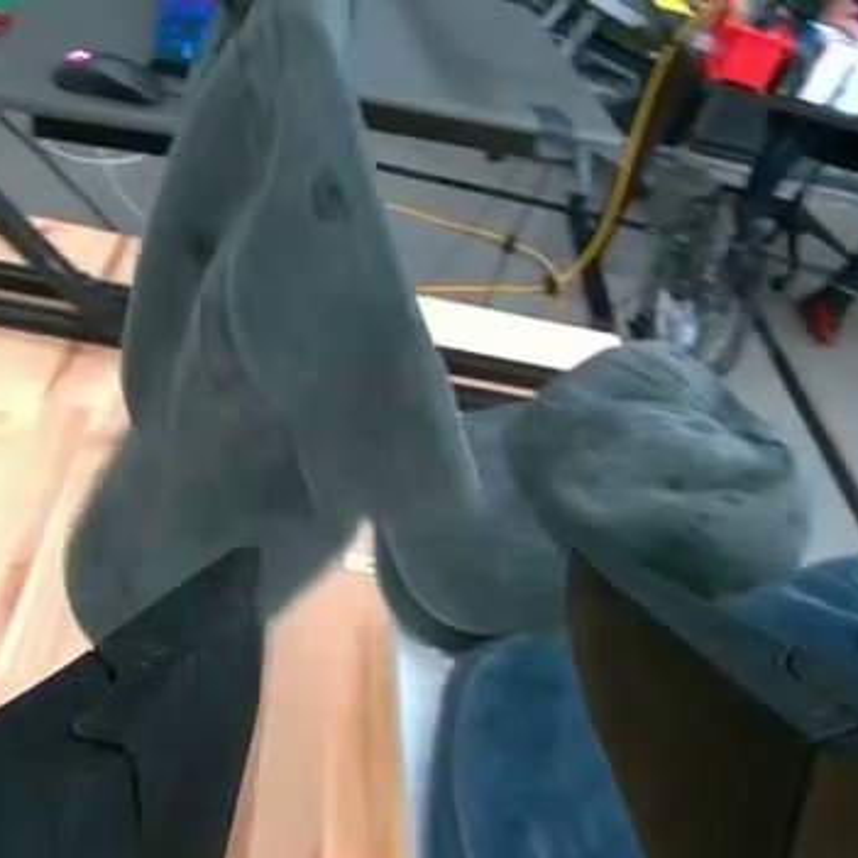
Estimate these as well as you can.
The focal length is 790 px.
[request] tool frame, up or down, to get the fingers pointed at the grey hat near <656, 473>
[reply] down
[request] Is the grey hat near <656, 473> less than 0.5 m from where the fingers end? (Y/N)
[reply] Y
